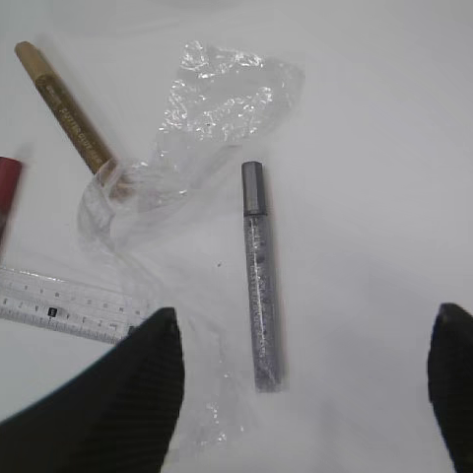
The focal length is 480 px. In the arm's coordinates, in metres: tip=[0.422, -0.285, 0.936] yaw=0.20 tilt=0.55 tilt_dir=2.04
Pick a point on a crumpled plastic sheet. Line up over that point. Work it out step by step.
Crumpled plastic sheet: pixel (202, 118)
Spot straight below the gripper: (342, 289)
Offset right in the image ≈ -0.087 m
Offset up in the image ≈ 0.106 m
Image right, in the arm's axes = (cos(yaw), sin(yaw)) = (cos(0.20), sin(0.20)) = (0.980, 0.199)
Image up, in the arm's axes = (-sin(yaw), cos(yaw)) = (-0.199, 0.980)
Move = offset right × image right + offset up × image up = -0.087 × (0.980, 0.199) + 0.106 × (-0.199, 0.980) = (-0.106, 0.087) m
Target = tip + move = (0.422, -0.285) + (-0.106, 0.087) = (0.316, -0.198) m
Length of the move = √((-0.106)² + 0.087²) = 0.137 m
Lined up before moving (within 0.02 m)? 0.137 ≥ 0.02, so no
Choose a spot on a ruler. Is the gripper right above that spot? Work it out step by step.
Ruler: pixel (59, 305)
Spot straight below the gripper: (342, 289)
Offset right in the image ≈ -0.168 m
Offset up in the image ≈ -0.009 m
Image right, in the arm's axes = (cos(yaw), sin(yaw)) = (cos(0.20), sin(0.20)) = (0.980, 0.199)
Image up, in the arm's axes = (-sin(yaw), cos(yaw)) = (-0.199, 0.980)
Move = offset right × image right + offset up × image up = -0.168 × (0.980, 0.199) + (-0.009) × (-0.199, 0.980) = (-0.163, -0.042) m
Target = tip + move = (0.422, -0.285) + (-0.163, -0.042) = (0.259, -0.327) m
Length of the move = √((-0.163)² + (-0.042)²) = 0.168 m
Lined up (within 0.02 m)? 0.168 ≥ 0.02, so no
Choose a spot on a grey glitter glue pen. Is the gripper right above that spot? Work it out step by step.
Grey glitter glue pen: pixel (257, 266)
Spot straight below the gripper: (342, 289)
Offset right in the image ≈ -0.046 m
Offset up in the image ≈ 0.013 m
Image right, in the arm's axes = (cos(yaw), sin(yaw)) = (cos(0.20), sin(0.20)) = (0.980, 0.199)
Image up, in the arm's axes = (-sin(yaw), cos(yaw)) = (-0.199, 0.980)
Move = offset right × image right + offset up × image up = -0.046 × (0.980, 0.199) + 0.013 × (-0.199, 0.980) = (-0.048, 0.004) m
Target = tip + move = (0.422, -0.285) + (-0.048, 0.004) = (0.374, -0.281) m
Length of the move = √((-0.048)² + 0.004²) = 0.048 m
Lined up (within 0.02 m)? 0.048 ≥ 0.02, so no
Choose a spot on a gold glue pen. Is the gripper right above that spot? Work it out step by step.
Gold glue pen: pixel (64, 103)
Spot straight below the gripper: (342, 289)
Offset right in the image ≈ -0.172 m
Offset up in the image ≈ 0.117 m
Image right, in the arm's axes = (cos(yaw), sin(yaw)) = (cos(0.20), sin(0.20)) = (0.980, 0.199)
Image up, in the arm's axes = (-sin(yaw), cos(yaw)) = (-0.199, 0.980)
Move = offset right × image right + offset up × image up = -0.172 × (0.980, 0.199) + 0.117 × (-0.199, 0.980) = (-0.192, 0.080) m
Target = tip + move = (0.422, -0.285) + (-0.192, 0.080) = (0.230, -0.205) m
Length of the move = √((-0.192)² + 0.080²) = 0.208 m
Lined up (within 0.02 m)? 0.208 ≥ 0.02, so no
